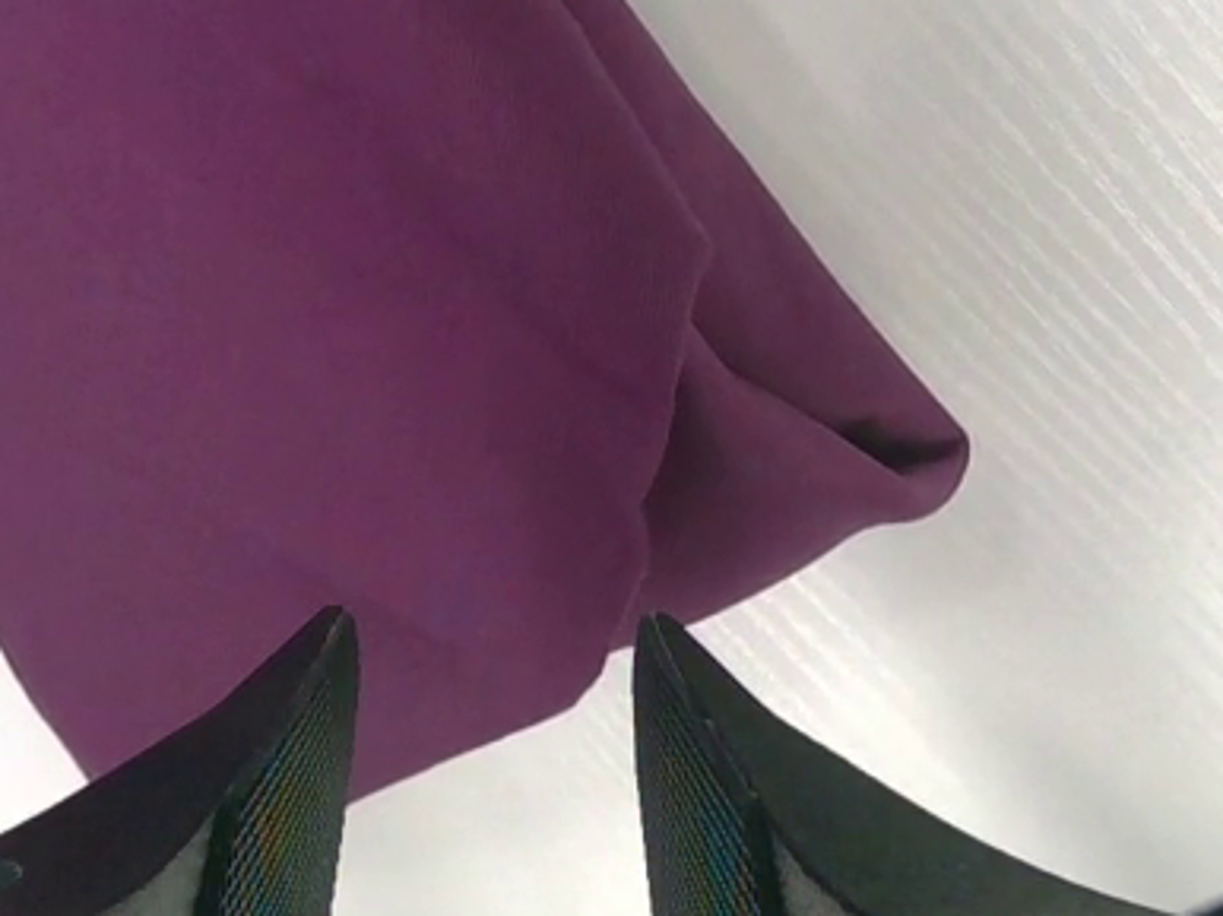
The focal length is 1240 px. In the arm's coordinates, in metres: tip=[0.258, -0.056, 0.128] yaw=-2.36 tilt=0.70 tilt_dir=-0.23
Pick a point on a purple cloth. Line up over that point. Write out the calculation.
Purple cloth: at (232, 213)
Spot straight below the gripper: (689, 455)
Offset right in the image ~ -0.089 m
Offset up in the image ~ 0.040 m
Image right, in the arm's axes = (cos(yaw), sin(yaw)) = (cos(-2.36), sin(-2.36)) = (-0.710, -0.704)
Image up, in the arm's axes = (-sin(yaw), cos(yaw)) = (0.704, -0.710)
Move = offset right * image right + offset up * image up = -0.089 * (-0.710, -0.704) + 0.040 * (0.704, -0.710) = (0.091, 0.034) m
New position = tip + move = (0.258, -0.056) + (0.091, 0.034) = (0.349, -0.022) m
Distance to move = sqrt(0.091**2 + 0.034**2) = 0.097 m
Already lined up (within 0.02 m)? 0.097 >= 0.02, so no
